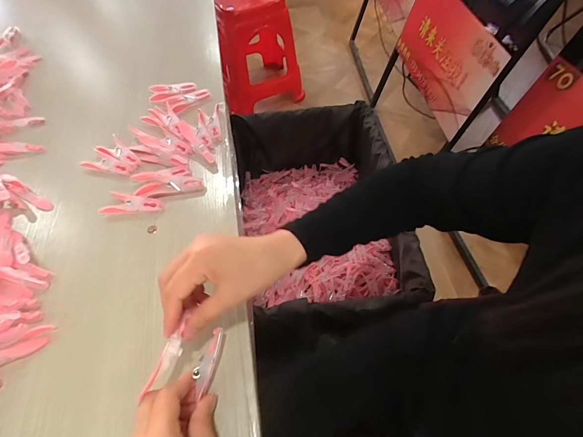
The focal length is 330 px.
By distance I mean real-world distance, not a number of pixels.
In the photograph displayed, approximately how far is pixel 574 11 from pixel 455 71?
1393 millimetres

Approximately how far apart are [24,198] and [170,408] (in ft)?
1.22

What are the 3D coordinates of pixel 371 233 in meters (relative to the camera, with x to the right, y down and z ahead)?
(0.092, 0.017, 0.384)

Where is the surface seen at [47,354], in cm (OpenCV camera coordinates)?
(-25.0, 13.9, 34.1)

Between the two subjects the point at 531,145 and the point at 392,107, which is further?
the point at 392,107

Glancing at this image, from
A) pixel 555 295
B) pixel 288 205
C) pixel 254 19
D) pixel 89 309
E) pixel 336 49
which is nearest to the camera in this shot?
pixel 555 295

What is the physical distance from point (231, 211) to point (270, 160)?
0.76 m

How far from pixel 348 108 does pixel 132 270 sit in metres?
0.87

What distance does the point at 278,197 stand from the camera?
1.07 meters

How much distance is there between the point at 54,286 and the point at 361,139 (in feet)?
3.17

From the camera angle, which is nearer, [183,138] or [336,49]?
[183,138]

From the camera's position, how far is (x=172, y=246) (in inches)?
16.46

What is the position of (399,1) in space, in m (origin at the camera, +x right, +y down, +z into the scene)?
(0.457, -0.917, 1.408)

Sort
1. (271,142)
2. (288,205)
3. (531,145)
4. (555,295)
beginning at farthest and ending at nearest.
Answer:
(271,142)
(288,205)
(531,145)
(555,295)

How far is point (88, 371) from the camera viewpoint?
33.7cm

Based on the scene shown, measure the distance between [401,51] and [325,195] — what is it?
0.74 m

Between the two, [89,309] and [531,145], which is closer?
[531,145]

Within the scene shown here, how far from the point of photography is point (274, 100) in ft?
5.40

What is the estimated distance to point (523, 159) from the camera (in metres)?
0.27

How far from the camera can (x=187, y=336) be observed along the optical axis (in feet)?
0.98

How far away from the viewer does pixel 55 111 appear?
6.626 ft

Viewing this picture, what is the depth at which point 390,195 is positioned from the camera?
36.9 centimetres

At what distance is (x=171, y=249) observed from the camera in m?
0.42
